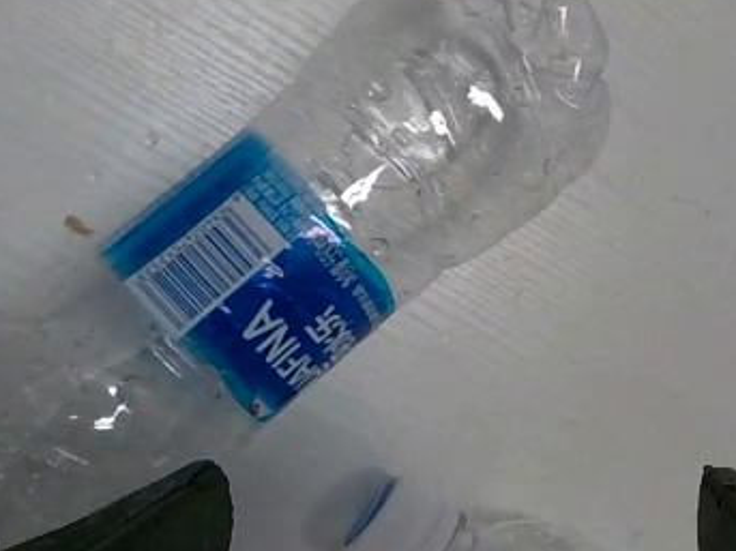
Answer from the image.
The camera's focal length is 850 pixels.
Which of the white cap seen at (x=400, y=541) or the bottle seen at (x=447, y=112) would a wiper moving upward from the image's bottom border reach sooner?
the white cap
Cutting away the image from the bottom up, is the white cap seen at (x=400, y=541) gone before the bottle seen at (x=447, y=112)?
yes
